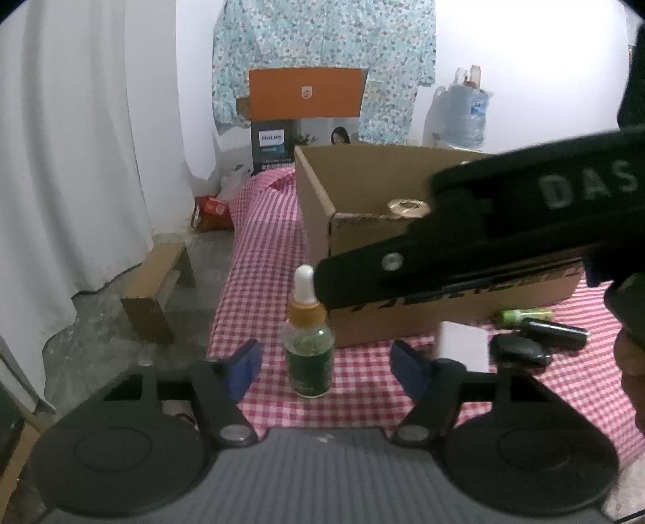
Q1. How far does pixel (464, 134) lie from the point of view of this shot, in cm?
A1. 164.9 centimeters

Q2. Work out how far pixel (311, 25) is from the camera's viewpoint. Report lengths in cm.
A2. 141.2 centimeters

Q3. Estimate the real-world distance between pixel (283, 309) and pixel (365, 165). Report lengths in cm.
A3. 23.2 centimeters

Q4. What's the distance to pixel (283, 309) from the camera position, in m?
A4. 0.291 meters

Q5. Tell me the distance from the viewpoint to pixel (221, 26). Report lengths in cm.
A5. 134.9 centimeters

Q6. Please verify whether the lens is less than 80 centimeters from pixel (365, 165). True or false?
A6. true

